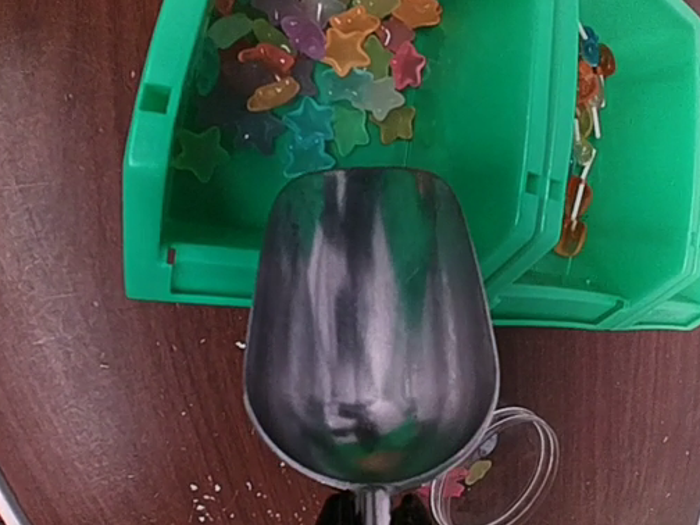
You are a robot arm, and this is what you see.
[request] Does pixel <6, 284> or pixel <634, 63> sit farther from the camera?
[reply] pixel <634, 63>
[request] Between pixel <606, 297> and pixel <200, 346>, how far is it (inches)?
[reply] 8.1 inches
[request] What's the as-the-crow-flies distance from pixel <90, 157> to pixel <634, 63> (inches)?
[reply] 11.6 inches
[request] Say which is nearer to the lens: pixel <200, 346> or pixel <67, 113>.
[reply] pixel <67, 113>
